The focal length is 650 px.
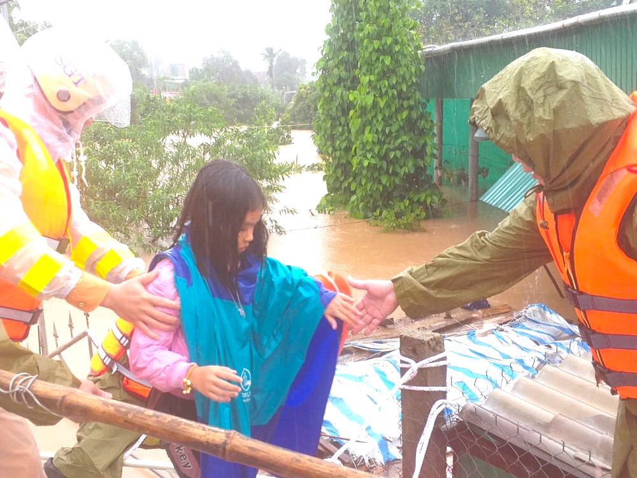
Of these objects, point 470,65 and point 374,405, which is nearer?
point 374,405

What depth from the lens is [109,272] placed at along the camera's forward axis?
244 cm

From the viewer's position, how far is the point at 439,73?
11297mm

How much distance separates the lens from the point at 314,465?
1.44 metres

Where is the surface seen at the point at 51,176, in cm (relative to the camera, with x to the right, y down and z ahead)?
(-91, -21, 222)

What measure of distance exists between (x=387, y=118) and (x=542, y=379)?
8.68 meters

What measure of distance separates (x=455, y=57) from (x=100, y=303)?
9511 millimetres

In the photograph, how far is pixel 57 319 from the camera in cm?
666

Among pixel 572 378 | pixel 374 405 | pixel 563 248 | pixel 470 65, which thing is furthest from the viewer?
pixel 470 65

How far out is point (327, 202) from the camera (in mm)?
12688

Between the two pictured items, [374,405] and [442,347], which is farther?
[374,405]

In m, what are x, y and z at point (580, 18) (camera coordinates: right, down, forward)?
(2.55, -2.15, 6.30)

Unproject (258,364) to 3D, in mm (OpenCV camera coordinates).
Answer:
(-205, 427, 2203)

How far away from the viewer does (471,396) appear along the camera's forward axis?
13.0 feet

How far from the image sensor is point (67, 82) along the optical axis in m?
2.23

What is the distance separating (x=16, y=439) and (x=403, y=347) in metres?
1.33

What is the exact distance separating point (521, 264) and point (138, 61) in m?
6.55

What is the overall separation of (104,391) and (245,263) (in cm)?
75

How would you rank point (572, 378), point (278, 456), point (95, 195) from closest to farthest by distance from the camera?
point (278, 456) < point (572, 378) < point (95, 195)

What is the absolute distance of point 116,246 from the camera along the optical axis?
2.48 meters

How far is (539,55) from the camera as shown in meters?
1.76

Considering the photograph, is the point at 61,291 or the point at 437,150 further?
the point at 437,150

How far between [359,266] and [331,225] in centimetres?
287
